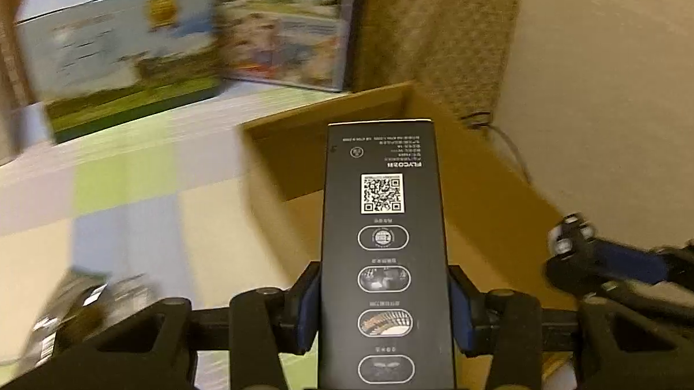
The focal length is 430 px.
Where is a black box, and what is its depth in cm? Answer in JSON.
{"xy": [386, 327], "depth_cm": 12.8}
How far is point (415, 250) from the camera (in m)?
0.143
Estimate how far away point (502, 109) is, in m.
1.042
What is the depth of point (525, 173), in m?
1.023
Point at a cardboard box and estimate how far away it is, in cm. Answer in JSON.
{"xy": [117, 46], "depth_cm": 46.9}
